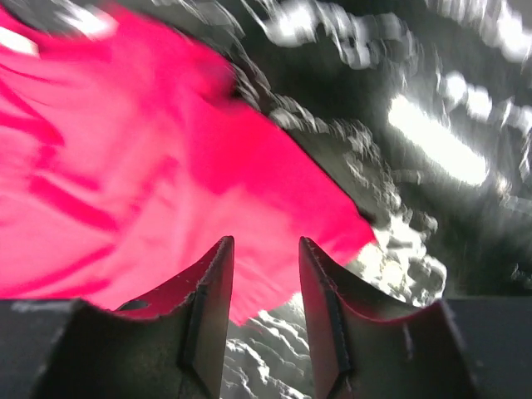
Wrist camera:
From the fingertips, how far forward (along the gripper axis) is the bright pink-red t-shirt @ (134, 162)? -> 10.6 centimetres
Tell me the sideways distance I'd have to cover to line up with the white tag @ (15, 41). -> left: 18.3 centimetres
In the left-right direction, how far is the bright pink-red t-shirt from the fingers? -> left: 10.3 centimetres
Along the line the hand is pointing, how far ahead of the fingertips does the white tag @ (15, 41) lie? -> 16.2 centimetres
